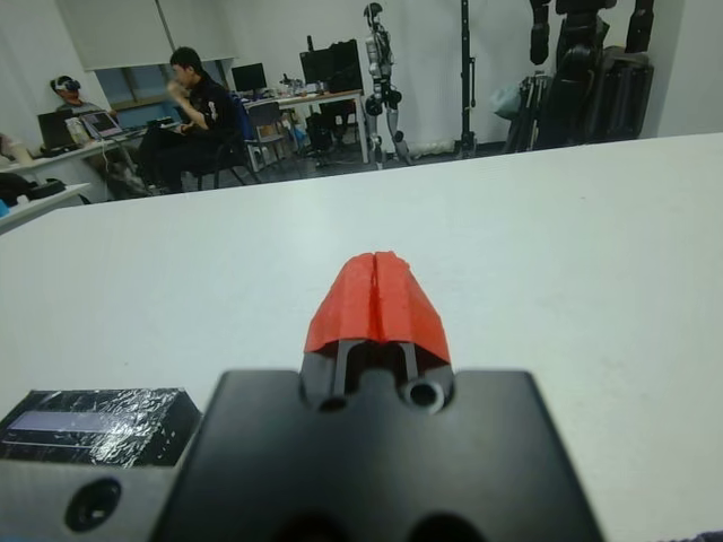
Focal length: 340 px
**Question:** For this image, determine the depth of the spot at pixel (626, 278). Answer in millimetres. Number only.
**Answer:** 239

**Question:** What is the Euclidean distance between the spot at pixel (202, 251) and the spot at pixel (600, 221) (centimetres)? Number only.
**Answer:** 41.6

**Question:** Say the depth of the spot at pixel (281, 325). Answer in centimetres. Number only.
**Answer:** 25.5

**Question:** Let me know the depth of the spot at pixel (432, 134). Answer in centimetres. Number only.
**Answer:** 250.3

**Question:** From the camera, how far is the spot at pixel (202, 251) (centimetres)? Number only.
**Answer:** 39.0

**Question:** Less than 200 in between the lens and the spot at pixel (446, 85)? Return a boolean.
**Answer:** true

